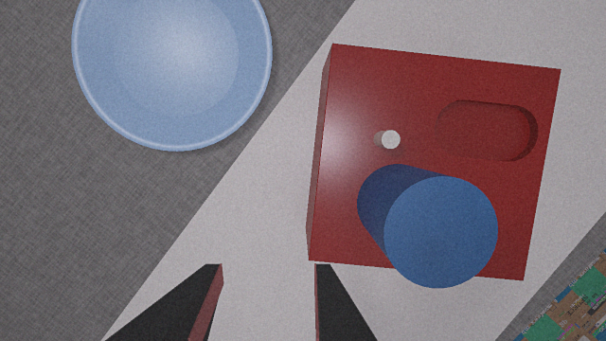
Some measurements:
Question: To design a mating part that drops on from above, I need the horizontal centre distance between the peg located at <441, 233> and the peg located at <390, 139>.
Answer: 39mm

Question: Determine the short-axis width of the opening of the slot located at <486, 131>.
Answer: 33mm

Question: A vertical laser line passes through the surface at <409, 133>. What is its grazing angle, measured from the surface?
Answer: 90 degrees

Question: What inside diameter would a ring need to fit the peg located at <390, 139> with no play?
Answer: 10mm

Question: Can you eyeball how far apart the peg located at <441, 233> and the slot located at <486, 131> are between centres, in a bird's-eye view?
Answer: 67mm

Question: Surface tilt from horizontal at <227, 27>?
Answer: 1 degree

